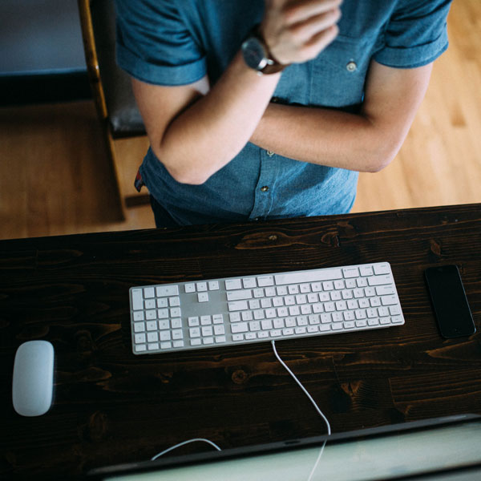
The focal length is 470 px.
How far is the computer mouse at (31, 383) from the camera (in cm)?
73.9
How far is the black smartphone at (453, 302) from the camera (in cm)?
88.1
